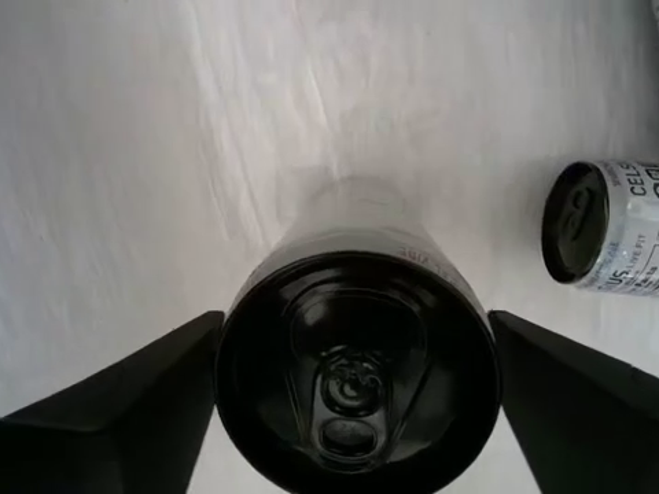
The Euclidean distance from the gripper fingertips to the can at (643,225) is 12.6 centimetres.
